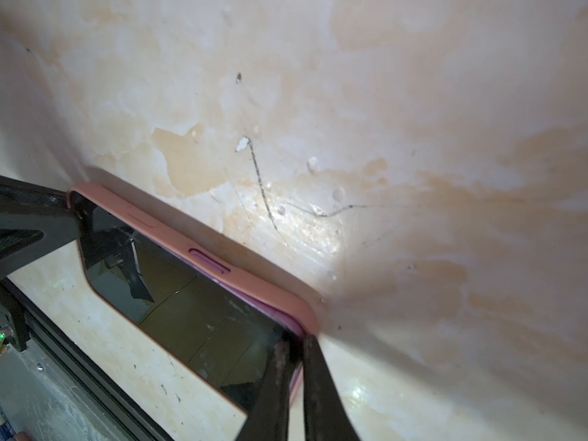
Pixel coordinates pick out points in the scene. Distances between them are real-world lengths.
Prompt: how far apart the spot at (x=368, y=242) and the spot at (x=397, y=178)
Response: 1 inch

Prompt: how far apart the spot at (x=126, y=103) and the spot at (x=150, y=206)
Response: 2 inches

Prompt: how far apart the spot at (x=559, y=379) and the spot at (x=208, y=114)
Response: 5 inches

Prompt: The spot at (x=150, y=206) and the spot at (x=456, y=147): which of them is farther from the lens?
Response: the spot at (x=150, y=206)

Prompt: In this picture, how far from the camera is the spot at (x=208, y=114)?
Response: 4 inches

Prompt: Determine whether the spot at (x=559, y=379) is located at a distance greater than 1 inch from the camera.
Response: yes

